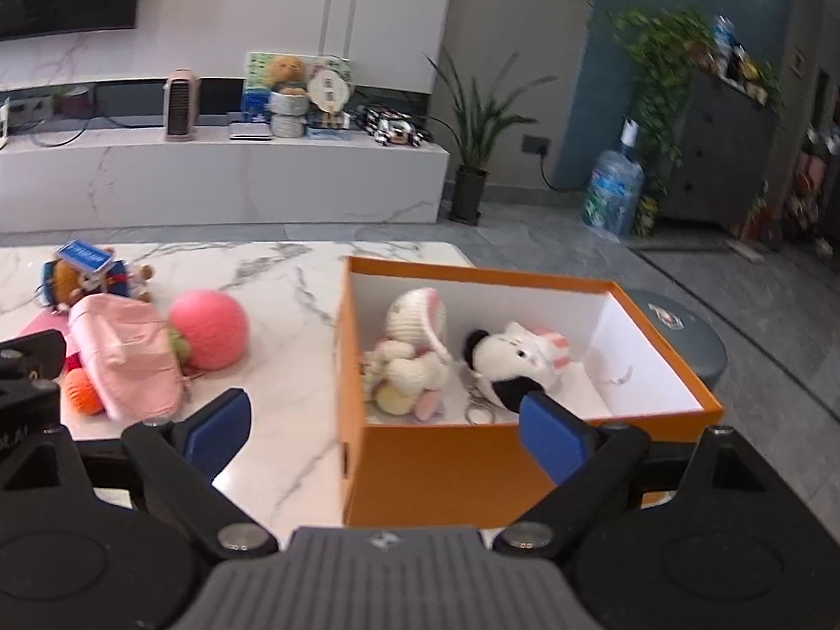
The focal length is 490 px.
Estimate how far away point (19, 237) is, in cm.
132.9
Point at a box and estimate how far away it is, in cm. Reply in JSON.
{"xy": [447, 472], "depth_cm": 28.3}
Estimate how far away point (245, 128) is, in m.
1.638
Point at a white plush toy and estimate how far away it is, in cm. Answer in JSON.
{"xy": [408, 366], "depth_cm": 38.4}
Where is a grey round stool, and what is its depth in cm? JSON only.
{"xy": [694, 340], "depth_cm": 62.9}
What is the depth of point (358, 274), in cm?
43.8
